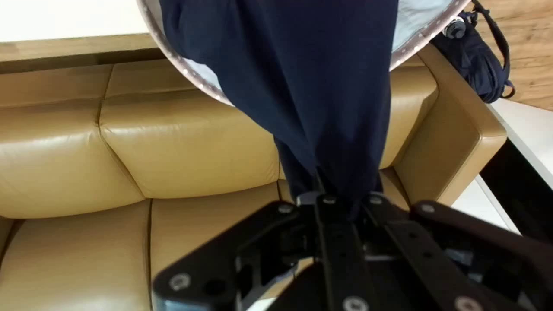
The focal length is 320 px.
Work out how far point 56,277 is from the camera's viewpoint. Measure in centimetres. A rough figure will do. Just the number. -> 126
How much distance separates the camera from point 87,213 in centimetres? A rough figure will do. Just the number. -> 136
Given point 536,90 and point 151,128, return the one closer to the camera. -> point 151,128
